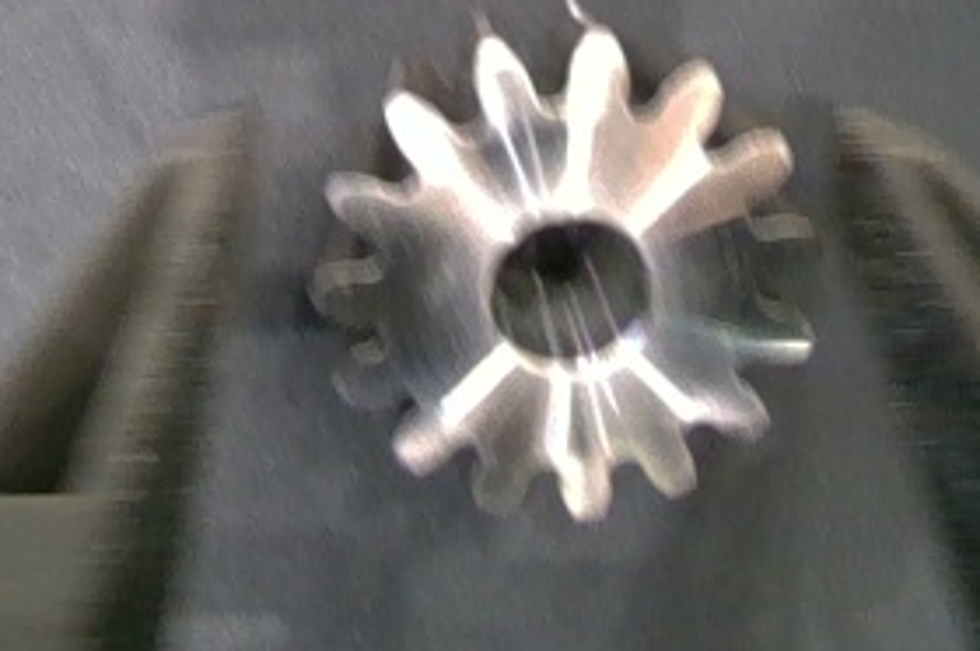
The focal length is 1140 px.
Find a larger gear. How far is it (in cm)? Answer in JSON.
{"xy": [561, 299], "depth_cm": 12.6}
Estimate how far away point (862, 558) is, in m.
0.158
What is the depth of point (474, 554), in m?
0.158
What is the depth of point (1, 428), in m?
0.083
